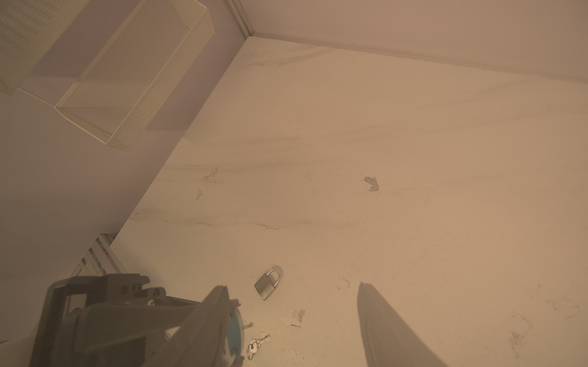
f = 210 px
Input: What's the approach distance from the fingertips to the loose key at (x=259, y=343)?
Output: 0.132 m
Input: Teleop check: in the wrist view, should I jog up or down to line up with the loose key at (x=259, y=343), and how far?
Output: Down by 0.305 m
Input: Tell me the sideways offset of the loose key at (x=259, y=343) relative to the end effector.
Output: Left by 0.050 m
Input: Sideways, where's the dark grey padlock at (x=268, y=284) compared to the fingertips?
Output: Left by 0.035 m
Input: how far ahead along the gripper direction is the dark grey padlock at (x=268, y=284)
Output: 0.185 m
